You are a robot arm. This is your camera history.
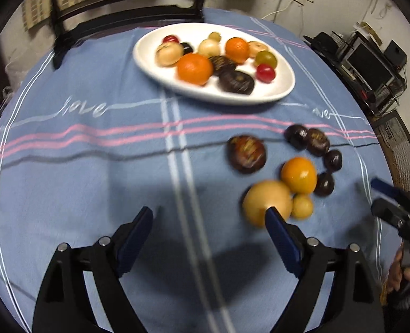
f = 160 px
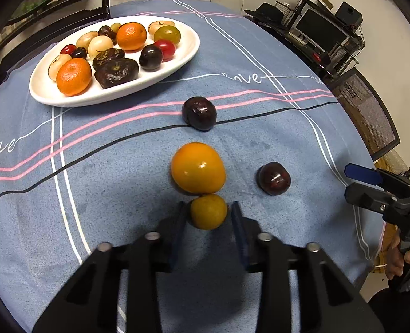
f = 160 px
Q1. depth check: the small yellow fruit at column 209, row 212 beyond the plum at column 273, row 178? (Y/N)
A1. N

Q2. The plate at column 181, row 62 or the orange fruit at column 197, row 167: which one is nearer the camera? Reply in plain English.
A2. Looks like the orange fruit.

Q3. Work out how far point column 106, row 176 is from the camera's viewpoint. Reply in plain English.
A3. Its depth is about 121 mm.

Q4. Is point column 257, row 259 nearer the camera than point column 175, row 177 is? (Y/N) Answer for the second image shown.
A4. Y

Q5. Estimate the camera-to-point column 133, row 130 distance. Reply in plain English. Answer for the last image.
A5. Around 141 mm.

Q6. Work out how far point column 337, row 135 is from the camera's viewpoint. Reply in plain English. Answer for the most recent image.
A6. Approximately 216 mm.

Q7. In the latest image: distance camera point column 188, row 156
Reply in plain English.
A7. It's about 112 mm away.

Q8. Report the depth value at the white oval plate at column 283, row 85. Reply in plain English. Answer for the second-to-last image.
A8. The camera is 205 mm from the white oval plate at column 283, row 85.

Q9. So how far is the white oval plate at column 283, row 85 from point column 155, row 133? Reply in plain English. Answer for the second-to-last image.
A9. approx 195 mm

